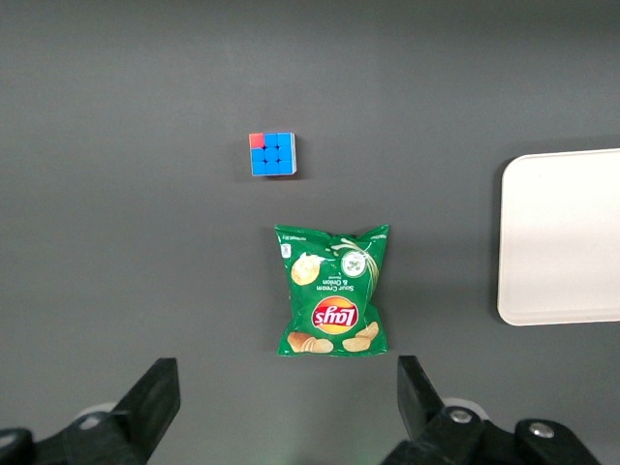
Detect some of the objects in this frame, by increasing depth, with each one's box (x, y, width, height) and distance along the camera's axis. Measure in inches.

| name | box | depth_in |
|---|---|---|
| rubik's cube | [249, 133, 47, 43] | 19.5 |
| green chip bag | [275, 225, 114, 131] | 20.9 |
| white tray | [498, 149, 122, 177] | 22.3 |

